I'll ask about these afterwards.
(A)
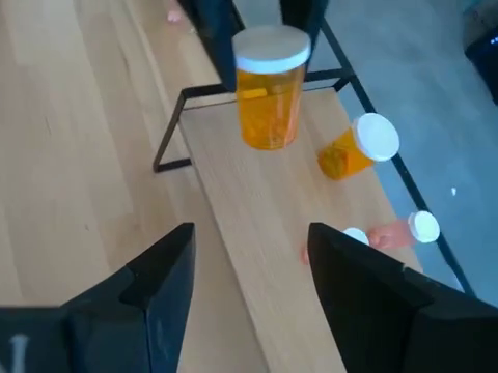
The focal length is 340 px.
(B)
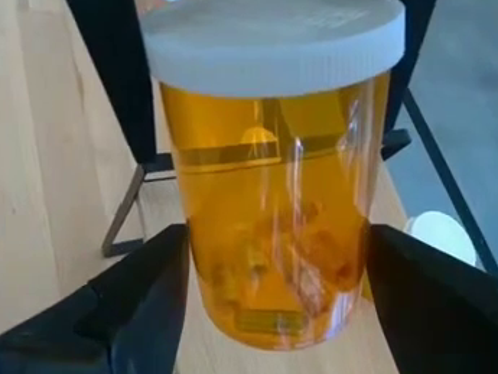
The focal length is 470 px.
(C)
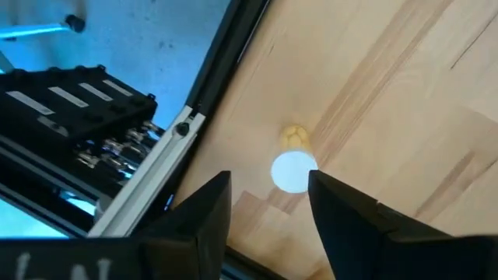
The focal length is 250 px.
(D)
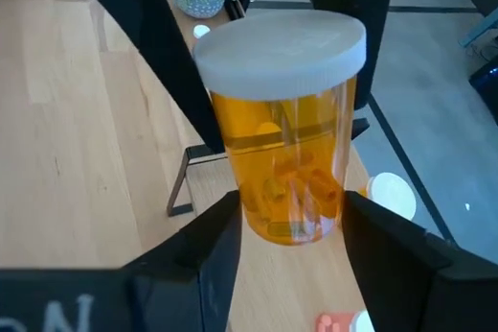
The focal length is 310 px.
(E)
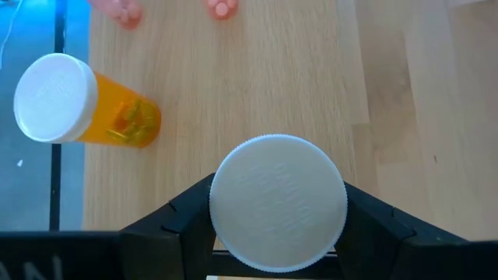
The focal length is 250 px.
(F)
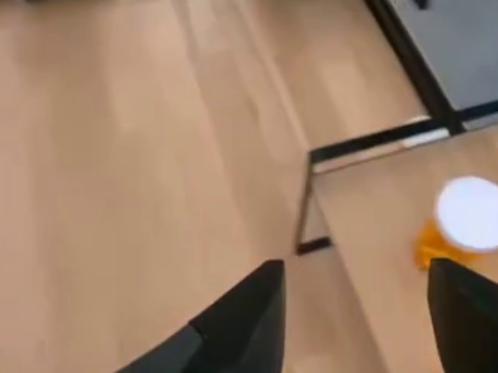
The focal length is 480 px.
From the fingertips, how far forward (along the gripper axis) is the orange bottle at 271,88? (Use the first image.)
102 mm
